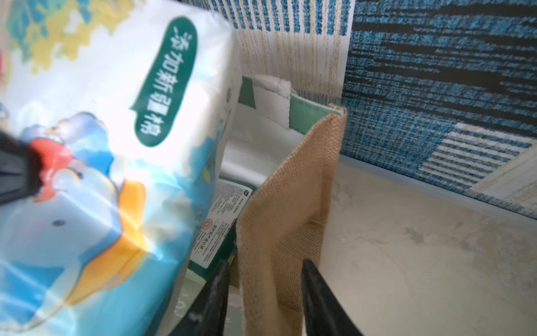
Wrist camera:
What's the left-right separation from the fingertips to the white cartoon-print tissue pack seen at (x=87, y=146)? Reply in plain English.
Compared with the fingertips, the white cartoon-print tissue pack seen at (x=87, y=146) sits off to the side by 0.075 m to the left.
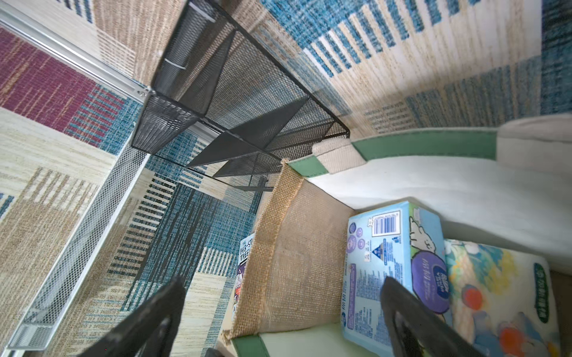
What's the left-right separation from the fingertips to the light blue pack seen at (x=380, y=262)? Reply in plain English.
Compared with the fingertips, the light blue pack seen at (x=380, y=262) sits off to the side by 0.107 m to the right.
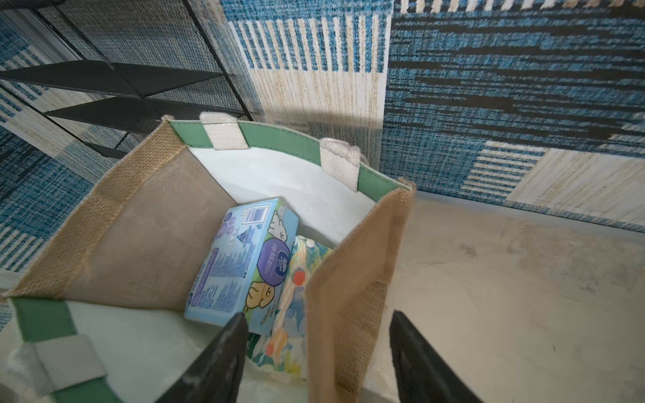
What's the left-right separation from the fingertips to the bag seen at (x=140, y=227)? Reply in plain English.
Compared with the fingertips, the bag seen at (x=140, y=227) sits off to the side by 0.181 m to the left.
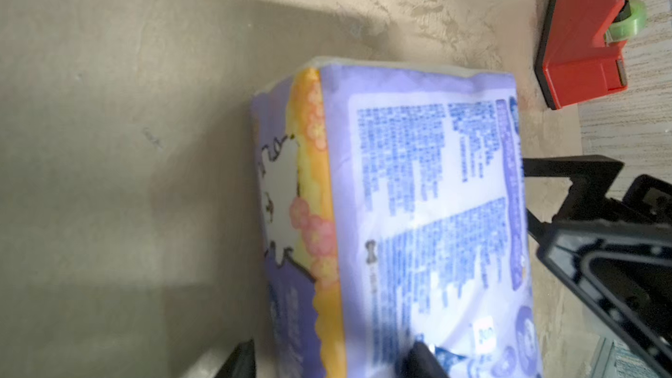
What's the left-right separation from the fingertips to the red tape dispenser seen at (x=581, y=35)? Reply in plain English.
Compared with the fingertips, the red tape dispenser seen at (x=581, y=35) sits off to the side by 0.247 m to the right.
